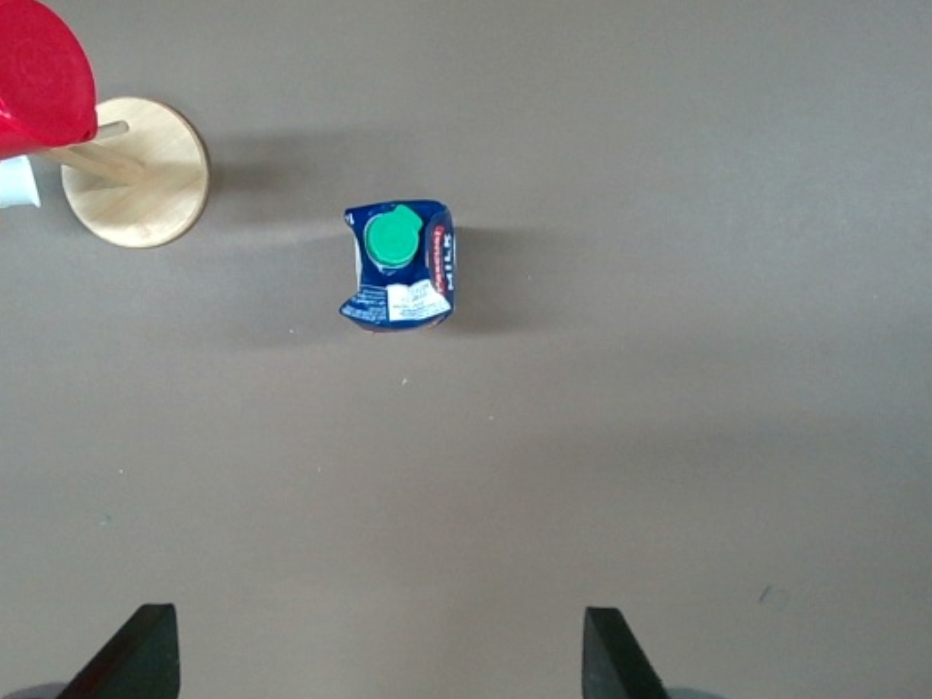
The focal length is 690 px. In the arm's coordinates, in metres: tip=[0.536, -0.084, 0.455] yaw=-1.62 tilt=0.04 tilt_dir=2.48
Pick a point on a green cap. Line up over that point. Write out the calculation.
Green cap: pixel (395, 230)
Spot straight below the gripper: (423, 397)
Error right in the image ≈ -0.010 m
Error up in the image ≈ 0.126 m
Image right, in the arm's axes = (cos(yaw), sin(yaw)) = (cos(-1.62), sin(-1.62)) = (-0.049, -0.999)
Image up, in the arm's axes = (-sin(yaw), cos(yaw)) = (0.999, -0.049)
Move = error right × image right + error up × image up = -0.010 × (-0.049, -0.999) + 0.126 × (0.999, -0.049) = (0.126, 0.004) m
Target = tip + move = (0.536, -0.084) + (0.126, 0.004) = (0.662, -0.080) m
Length of the move = √(0.126² + 0.004²) = 0.126 m
Lined up to begin with (within 0.02 m)? 0.126 ≥ 0.02, so no
